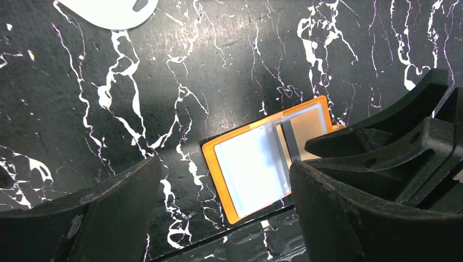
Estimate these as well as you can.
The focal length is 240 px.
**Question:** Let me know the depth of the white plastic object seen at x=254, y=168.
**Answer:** 26.8 cm

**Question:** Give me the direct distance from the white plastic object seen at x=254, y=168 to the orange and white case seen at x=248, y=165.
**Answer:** 0.8 cm

